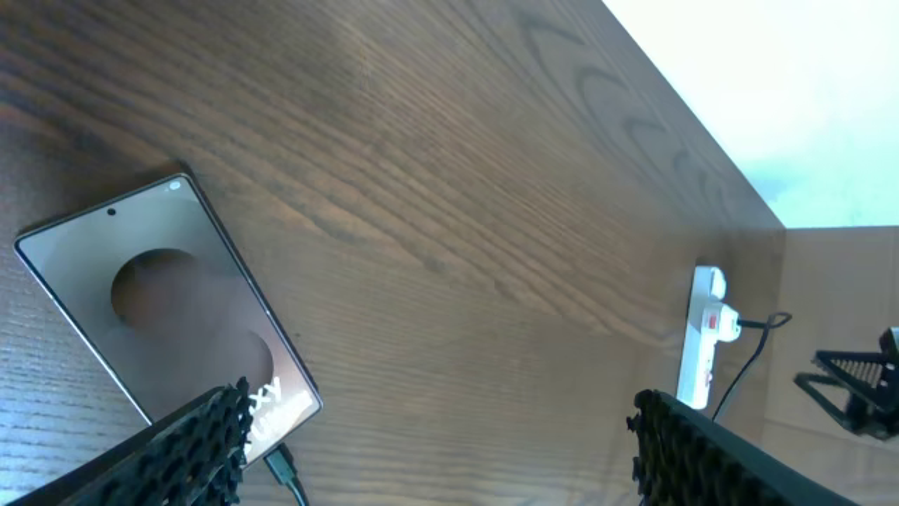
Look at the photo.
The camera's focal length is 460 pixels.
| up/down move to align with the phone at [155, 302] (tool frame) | down 5.2 centimeters |
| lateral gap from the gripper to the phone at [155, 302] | left 15.1 centimeters |
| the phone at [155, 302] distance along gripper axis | 12.5 centimeters |
